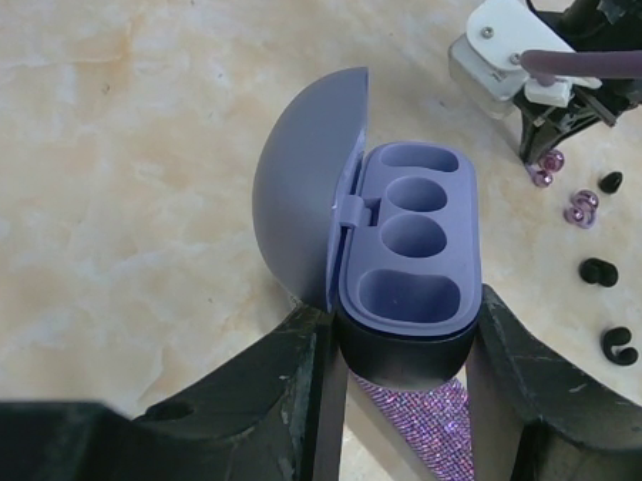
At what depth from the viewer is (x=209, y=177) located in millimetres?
349

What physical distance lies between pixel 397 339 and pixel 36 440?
7.6 cm

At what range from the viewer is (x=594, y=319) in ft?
1.34

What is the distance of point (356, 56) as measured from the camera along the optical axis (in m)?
0.42

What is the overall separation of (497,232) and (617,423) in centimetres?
35.3

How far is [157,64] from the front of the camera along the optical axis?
365mm

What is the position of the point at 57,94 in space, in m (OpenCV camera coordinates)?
(-0.135, -0.076, 0.337)

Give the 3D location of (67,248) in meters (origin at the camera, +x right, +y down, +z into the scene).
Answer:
(-0.118, 0.003, 0.308)

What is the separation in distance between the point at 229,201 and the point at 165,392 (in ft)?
0.35

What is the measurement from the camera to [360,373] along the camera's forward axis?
0.383 ft

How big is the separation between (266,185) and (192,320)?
0.21 m

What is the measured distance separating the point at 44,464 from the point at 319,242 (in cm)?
7.6

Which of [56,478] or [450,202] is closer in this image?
[56,478]

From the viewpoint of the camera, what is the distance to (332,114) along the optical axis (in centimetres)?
12.2

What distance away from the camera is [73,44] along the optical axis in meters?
0.35

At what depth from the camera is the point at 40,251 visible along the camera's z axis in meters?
0.30

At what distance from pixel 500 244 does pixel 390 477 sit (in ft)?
0.56

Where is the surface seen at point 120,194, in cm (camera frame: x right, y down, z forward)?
(-10.0, -2.4, 32.8)

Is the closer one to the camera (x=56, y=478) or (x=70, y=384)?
(x=56, y=478)

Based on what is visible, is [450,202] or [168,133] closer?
[450,202]

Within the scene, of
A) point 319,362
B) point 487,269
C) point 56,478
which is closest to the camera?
point 56,478

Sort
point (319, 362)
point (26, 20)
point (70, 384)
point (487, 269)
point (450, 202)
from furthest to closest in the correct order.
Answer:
point (487, 269), point (26, 20), point (70, 384), point (450, 202), point (319, 362)

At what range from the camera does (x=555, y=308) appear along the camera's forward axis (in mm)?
400
